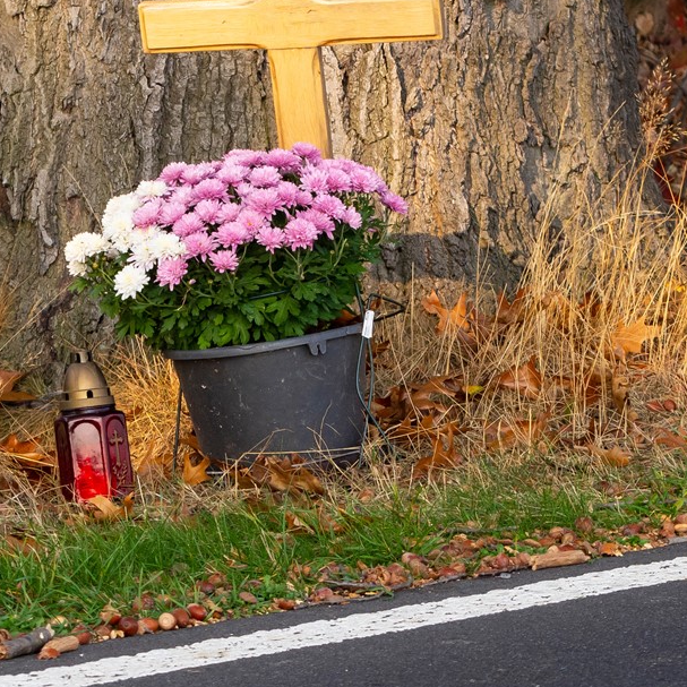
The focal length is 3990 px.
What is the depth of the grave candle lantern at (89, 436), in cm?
899.2
